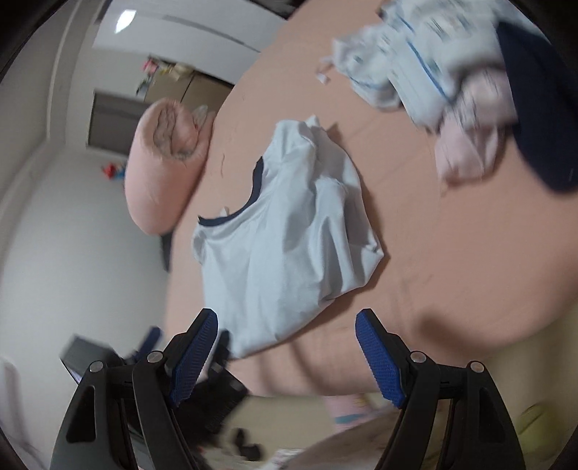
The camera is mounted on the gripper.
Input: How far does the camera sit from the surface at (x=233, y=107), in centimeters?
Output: 84.2cm
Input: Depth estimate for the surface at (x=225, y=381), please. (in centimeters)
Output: 14.1cm
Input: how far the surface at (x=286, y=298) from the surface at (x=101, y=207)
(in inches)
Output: 110.8in
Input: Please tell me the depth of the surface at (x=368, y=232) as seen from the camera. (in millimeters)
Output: 160mm
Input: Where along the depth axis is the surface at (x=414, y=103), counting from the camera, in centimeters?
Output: 13.3cm
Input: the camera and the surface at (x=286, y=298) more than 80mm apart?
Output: yep
